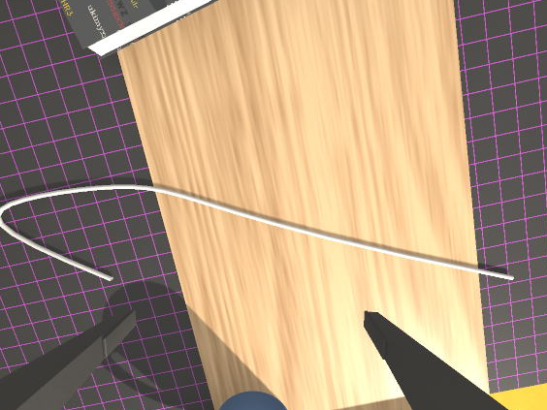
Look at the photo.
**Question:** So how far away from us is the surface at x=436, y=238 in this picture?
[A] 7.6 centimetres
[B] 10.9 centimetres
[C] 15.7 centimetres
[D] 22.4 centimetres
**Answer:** D

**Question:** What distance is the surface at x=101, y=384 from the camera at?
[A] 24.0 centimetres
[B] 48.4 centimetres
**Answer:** A

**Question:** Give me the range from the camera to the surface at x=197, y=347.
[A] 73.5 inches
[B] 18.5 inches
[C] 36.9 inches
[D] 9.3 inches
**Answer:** D

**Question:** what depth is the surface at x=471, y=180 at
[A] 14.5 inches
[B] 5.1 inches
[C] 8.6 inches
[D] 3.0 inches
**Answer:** C

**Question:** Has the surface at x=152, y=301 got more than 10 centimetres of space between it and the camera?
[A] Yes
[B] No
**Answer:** A

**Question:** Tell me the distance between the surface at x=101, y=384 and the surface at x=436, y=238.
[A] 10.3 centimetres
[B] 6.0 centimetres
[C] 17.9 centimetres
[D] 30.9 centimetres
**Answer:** D

